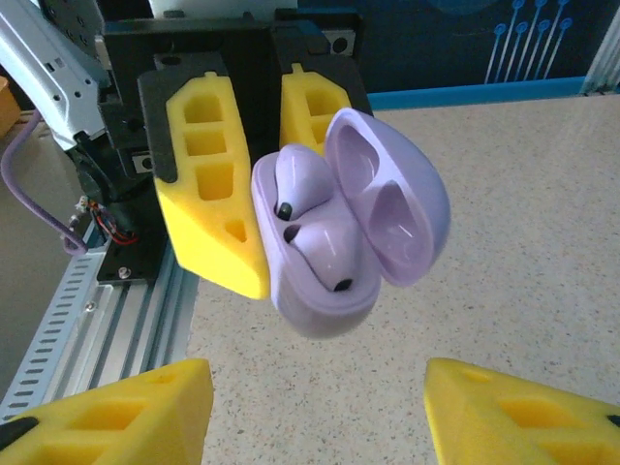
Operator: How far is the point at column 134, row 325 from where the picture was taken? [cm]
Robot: Roughly 40.8 cm.
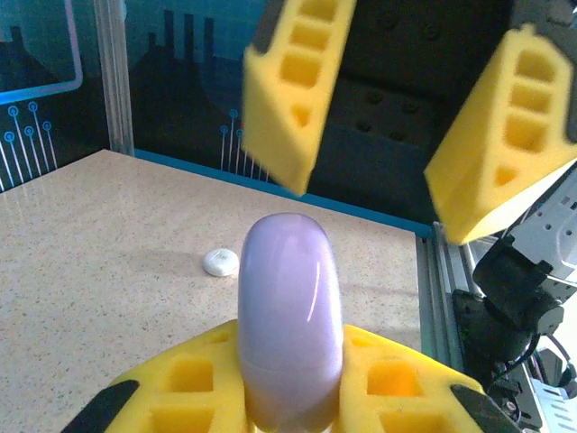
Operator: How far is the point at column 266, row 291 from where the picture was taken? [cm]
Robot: Roughly 6.1 cm.
